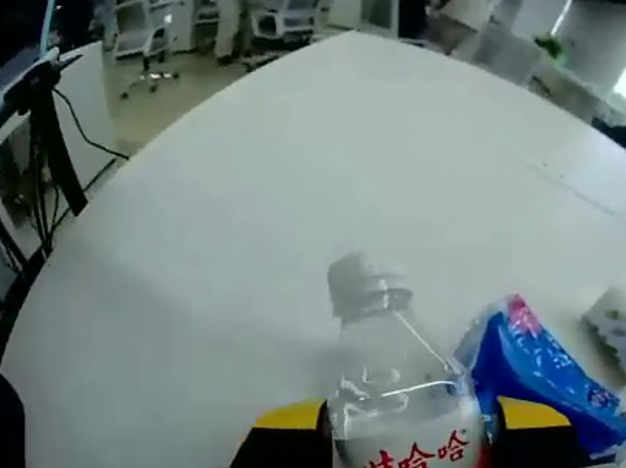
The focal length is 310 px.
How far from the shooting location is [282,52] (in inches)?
102.79

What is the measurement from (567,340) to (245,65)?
3257 millimetres

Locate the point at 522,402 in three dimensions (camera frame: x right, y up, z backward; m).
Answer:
(0.064, -0.054, -0.070)

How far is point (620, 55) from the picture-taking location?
2050 millimetres

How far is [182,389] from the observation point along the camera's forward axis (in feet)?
0.480

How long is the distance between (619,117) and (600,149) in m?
2.481

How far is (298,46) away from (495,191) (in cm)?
293.5

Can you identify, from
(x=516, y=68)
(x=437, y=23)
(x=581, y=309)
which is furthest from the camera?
(x=437, y=23)

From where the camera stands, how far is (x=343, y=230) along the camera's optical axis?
0.229 m

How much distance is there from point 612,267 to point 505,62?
203.7cm

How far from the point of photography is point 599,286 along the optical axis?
205 millimetres

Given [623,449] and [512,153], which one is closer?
[623,449]

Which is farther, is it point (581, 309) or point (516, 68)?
point (516, 68)

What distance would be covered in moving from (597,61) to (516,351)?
535.4cm

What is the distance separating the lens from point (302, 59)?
516mm

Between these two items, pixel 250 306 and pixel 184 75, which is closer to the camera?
pixel 250 306

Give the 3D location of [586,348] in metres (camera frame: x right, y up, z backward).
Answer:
(0.213, -0.089, -0.159)

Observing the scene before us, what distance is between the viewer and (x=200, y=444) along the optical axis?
0.126 m

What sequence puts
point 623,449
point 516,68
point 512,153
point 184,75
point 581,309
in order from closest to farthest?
point 623,449, point 581,309, point 512,153, point 516,68, point 184,75

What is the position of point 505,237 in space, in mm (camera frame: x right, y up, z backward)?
(172, 0, -238)

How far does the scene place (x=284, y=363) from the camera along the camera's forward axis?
0.525 feet

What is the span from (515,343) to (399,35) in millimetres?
2280

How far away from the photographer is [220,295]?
18.8 cm
